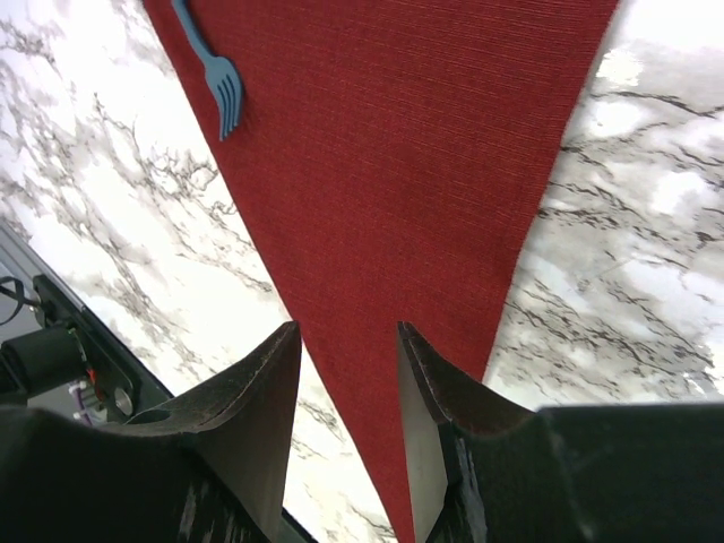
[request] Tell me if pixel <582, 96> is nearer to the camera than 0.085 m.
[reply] no
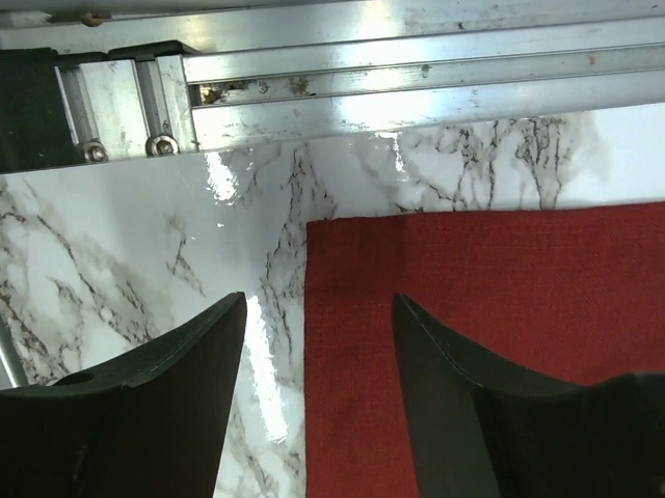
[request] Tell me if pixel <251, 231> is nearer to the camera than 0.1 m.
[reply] no
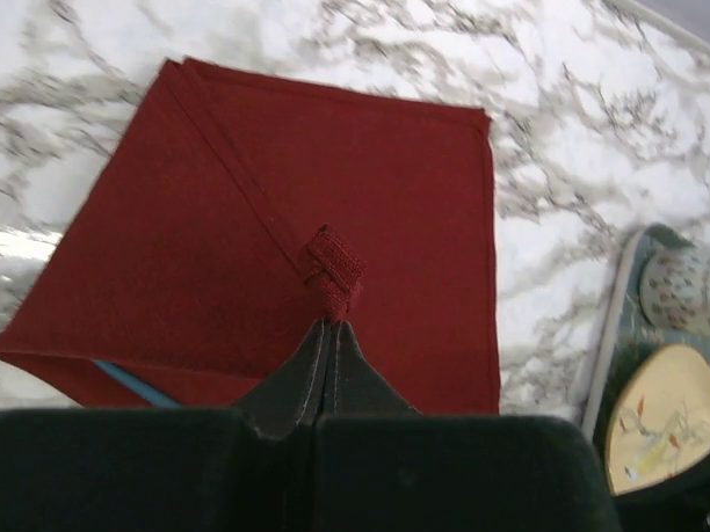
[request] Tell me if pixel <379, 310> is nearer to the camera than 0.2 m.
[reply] no
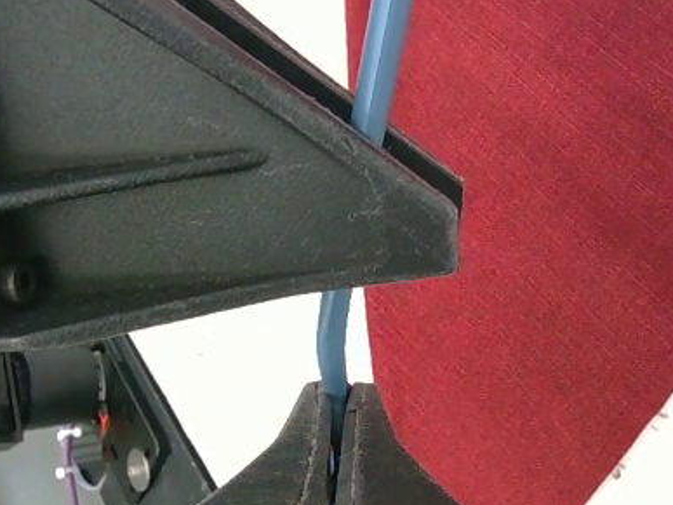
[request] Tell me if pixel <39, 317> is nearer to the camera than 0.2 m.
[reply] yes
